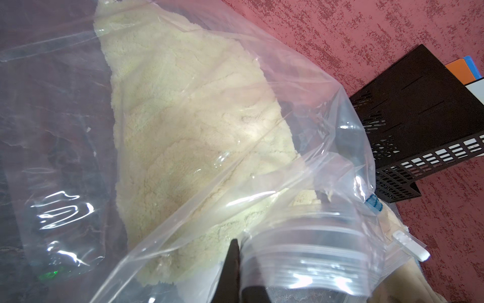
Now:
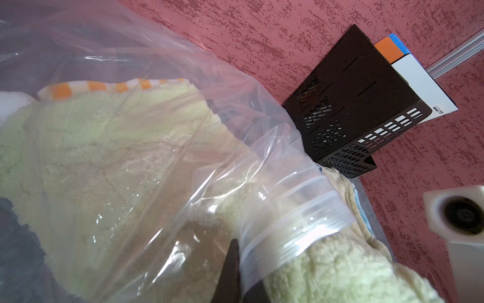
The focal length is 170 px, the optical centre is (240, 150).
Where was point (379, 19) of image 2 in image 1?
[448, 43]
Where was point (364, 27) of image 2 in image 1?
[432, 49]
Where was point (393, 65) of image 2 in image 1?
[467, 87]
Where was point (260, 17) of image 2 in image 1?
[328, 24]
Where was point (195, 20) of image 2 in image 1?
[266, 19]
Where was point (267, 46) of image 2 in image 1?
[327, 53]
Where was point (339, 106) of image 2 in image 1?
[394, 122]
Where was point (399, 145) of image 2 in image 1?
[447, 178]
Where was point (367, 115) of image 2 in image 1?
[429, 133]
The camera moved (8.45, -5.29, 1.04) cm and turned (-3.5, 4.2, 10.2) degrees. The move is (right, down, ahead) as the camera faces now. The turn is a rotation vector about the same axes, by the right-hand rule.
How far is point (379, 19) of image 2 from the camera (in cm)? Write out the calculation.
Same point in image 1: (448, 43)
Lens distortion: small, but non-square pixels can throw off triangulation
Estimated depth ≈ 43.5 cm
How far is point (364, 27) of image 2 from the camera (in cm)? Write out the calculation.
Same point in image 1: (432, 49)
Lens distortion: small, but non-square pixels can throw off triangulation
Estimated depth ≈ 44.8 cm
